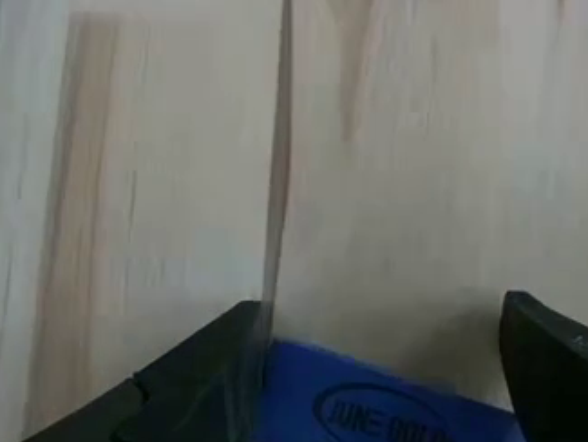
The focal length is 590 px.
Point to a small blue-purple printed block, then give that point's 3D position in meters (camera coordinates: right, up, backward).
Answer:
[389, 430], at (0.016, -0.034, -0.095)

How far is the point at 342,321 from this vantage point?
0.102 metres

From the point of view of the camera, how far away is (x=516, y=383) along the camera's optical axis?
9.8 centimetres

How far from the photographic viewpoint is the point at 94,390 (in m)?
0.105

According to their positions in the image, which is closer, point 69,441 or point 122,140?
point 69,441

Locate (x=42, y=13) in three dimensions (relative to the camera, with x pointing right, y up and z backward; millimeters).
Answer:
(-47, 39, -114)

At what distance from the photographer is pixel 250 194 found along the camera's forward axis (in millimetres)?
106

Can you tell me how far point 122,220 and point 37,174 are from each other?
18mm

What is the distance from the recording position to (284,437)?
9.8 cm

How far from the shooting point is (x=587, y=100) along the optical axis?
0.337ft

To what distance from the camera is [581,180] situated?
0.101 meters

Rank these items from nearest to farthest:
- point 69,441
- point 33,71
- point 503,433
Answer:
point 69,441 → point 503,433 → point 33,71

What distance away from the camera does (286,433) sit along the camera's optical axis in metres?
0.098

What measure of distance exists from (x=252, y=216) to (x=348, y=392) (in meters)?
0.034

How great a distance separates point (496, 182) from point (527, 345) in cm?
2.8

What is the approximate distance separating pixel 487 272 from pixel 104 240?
68 millimetres

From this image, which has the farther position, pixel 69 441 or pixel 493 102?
pixel 493 102

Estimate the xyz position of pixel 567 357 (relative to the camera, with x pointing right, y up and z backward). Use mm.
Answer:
(39, -19, -80)
